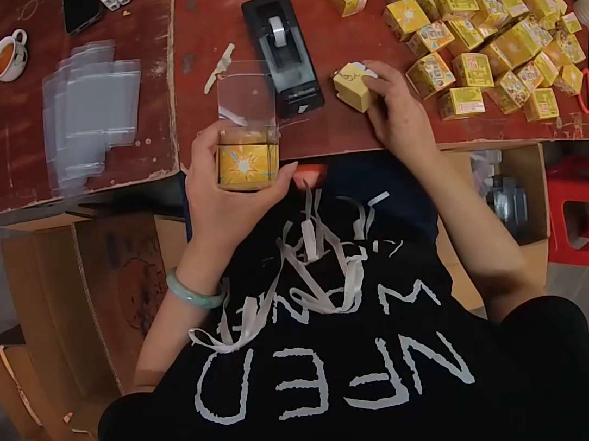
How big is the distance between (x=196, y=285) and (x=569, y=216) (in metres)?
1.546

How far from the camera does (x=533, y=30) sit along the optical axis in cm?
30.6

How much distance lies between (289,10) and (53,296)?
74.5cm

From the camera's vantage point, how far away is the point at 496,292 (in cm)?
33.9

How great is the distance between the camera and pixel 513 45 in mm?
329

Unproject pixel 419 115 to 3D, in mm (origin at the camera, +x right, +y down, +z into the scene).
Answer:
(142, -121, 350)

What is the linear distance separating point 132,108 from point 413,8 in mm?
409

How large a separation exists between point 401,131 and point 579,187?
0.988 m

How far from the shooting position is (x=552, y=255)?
0.915 m

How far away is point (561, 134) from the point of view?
407 millimetres

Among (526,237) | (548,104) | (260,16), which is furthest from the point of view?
(526,237)

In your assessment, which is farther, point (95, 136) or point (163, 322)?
point (95, 136)

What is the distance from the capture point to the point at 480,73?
371 millimetres

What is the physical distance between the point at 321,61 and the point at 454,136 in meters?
0.211

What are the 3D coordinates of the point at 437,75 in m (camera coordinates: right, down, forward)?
(0.177, -0.181, 0.360)

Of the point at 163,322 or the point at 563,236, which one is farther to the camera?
the point at 563,236

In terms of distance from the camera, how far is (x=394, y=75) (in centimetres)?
33.9

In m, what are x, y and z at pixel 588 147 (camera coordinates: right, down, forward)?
(1.121, -0.278, 0.876)

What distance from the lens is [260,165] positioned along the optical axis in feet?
1.058

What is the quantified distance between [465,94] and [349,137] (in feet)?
0.541

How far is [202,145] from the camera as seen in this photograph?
0.279m

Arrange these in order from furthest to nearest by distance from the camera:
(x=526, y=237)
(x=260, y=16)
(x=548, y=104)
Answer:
(x=526, y=237), (x=548, y=104), (x=260, y=16)

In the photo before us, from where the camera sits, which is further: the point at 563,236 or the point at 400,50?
the point at 563,236
